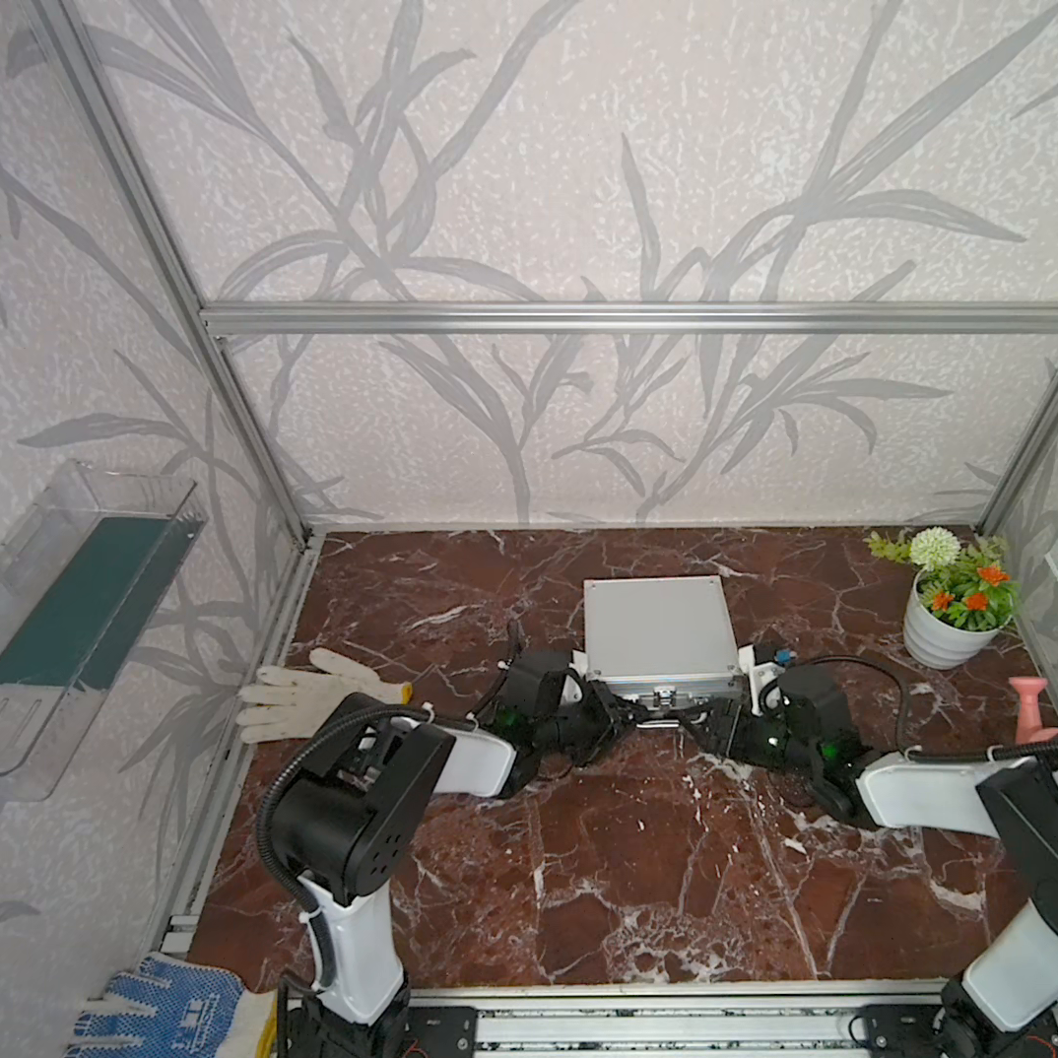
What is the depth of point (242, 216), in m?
0.875
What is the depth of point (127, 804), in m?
0.852
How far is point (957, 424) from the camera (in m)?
1.124
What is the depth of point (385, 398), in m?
1.078
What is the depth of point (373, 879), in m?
0.508
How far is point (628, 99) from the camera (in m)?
0.793
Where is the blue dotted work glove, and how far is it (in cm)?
(178, 1023), 76.5 cm
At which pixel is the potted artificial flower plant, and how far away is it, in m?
(960, 596), 0.946 m
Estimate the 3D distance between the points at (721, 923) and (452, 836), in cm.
33.9
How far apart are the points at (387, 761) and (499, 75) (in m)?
0.718
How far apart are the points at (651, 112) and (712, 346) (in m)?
0.302
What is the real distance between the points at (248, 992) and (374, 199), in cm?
91.3
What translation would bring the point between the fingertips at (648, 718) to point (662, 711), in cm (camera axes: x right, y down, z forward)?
2.0, -0.4, 3.2
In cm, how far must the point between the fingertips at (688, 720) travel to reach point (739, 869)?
18.6
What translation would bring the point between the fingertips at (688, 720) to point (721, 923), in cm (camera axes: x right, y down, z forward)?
3.0, 21.8, -8.8
